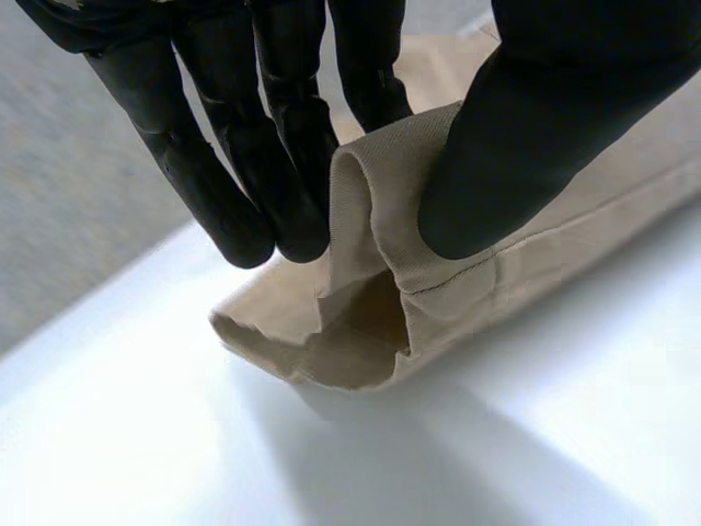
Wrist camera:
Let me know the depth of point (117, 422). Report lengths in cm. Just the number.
34.7
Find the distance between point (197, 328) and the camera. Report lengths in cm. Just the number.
40.6
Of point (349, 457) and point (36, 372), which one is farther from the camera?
point (36, 372)
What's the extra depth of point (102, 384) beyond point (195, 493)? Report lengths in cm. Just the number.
13.4
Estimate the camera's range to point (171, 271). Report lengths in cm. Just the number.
52.2
